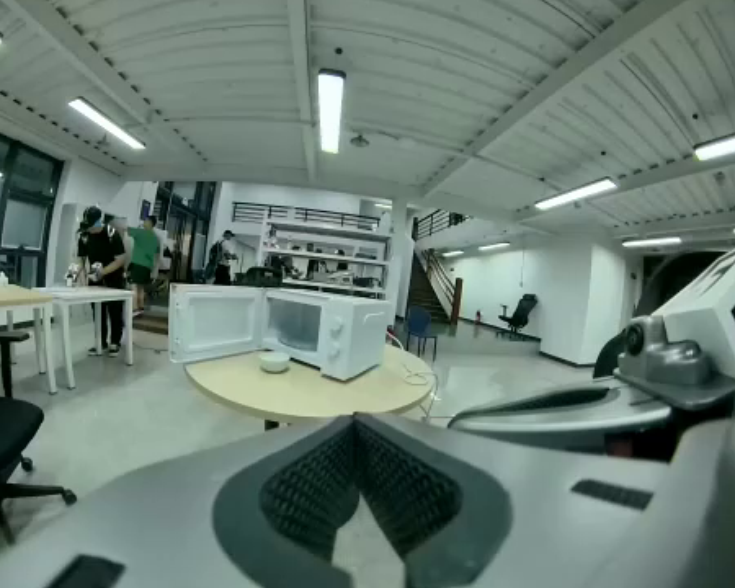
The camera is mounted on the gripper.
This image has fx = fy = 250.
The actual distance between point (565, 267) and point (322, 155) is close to 203.0 inches.
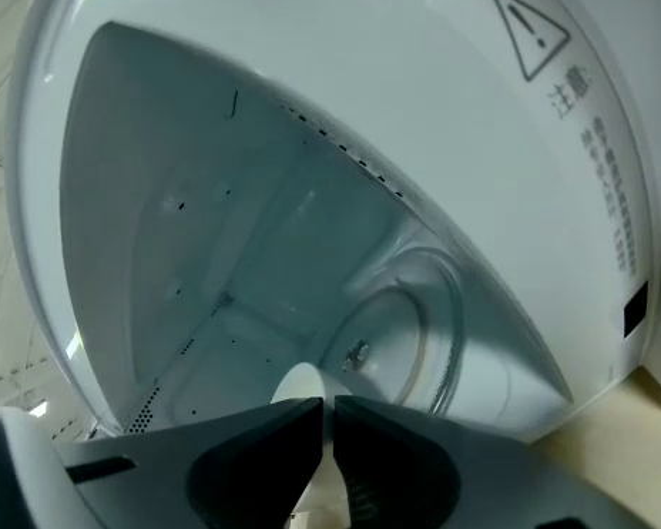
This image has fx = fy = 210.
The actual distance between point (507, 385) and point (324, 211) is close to 10.5 inches.
